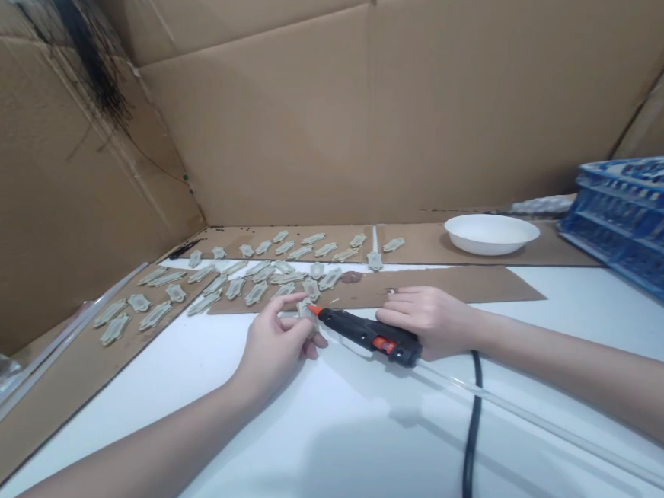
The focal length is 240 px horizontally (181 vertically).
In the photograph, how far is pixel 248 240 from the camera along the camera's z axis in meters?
0.525

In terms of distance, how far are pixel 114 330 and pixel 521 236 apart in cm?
60.0

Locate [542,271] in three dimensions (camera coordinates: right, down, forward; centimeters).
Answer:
(28.9, 4.1, 38.3)

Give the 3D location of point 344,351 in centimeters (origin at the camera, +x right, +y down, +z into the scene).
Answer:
(1.1, 14.7, 27.5)

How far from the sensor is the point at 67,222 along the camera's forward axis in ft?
1.025

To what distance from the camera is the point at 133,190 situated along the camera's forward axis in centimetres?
40.0

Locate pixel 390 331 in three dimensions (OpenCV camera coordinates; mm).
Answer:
(51, 100, 236)

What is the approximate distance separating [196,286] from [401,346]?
0.331m

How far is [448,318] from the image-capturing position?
0.238 meters

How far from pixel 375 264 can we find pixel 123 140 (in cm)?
52.2

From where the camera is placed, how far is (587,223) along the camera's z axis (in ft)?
1.346

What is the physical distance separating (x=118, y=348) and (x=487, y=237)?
54.6 cm

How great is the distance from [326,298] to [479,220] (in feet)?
0.988

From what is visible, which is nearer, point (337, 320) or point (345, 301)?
point (337, 320)

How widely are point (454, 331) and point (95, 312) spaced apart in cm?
47.7

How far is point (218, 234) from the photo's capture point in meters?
0.575

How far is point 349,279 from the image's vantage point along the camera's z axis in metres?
0.382

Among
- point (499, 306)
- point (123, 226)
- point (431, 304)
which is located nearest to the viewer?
point (431, 304)

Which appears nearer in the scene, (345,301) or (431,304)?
(431,304)

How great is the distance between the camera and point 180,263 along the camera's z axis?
1.515 feet

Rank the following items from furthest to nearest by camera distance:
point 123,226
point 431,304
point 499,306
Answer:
1. point 123,226
2. point 499,306
3. point 431,304

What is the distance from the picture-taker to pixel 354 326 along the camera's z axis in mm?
239
